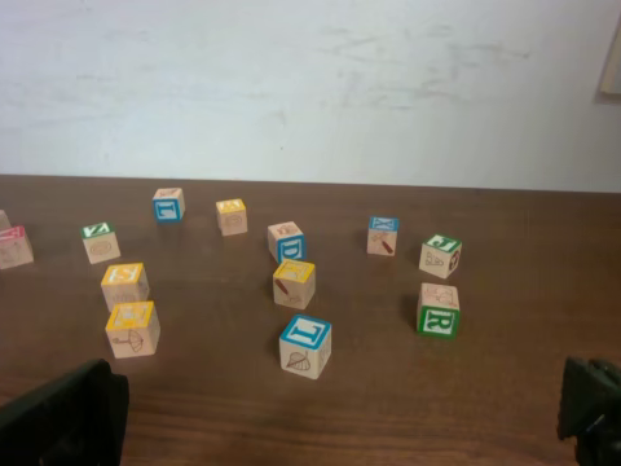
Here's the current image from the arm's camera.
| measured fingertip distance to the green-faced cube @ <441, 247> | 35 centimetres. |
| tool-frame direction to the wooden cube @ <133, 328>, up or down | Down. |
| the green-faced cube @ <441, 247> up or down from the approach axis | Down. |
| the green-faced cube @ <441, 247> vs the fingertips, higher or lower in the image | Higher. |
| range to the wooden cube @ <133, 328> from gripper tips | 26 centimetres. |
